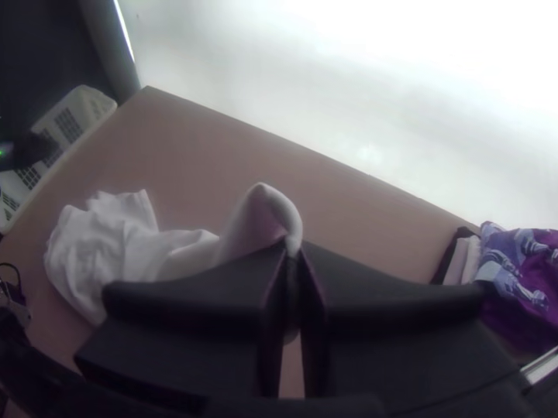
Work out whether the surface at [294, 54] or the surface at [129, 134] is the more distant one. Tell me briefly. The surface at [129, 134] is more distant.
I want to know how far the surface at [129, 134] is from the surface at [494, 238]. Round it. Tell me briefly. Looks like 76 centimeters.
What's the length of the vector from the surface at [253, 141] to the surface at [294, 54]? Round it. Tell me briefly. ~21 centimeters
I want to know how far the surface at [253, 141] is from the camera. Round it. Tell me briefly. 53 centimeters from the camera.
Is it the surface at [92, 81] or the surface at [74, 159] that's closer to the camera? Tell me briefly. That would be the surface at [74, 159].
